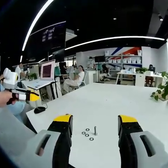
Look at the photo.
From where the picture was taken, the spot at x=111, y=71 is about 5.381 meters away.
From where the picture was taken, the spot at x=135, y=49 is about 3.953 meters away.
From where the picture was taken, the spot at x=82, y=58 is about 6.230 meters away.
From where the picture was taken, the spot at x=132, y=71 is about 2.755 meters away.
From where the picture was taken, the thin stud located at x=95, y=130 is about 0.276 meters away.
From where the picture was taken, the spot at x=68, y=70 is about 4.234 meters away.
